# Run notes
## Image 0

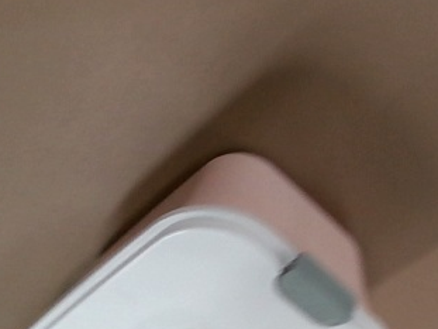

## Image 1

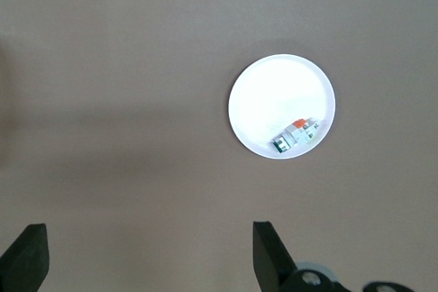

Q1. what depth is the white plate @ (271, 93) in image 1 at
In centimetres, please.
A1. approximately 61.9cm

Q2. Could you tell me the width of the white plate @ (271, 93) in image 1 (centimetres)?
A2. approximately 18.8cm

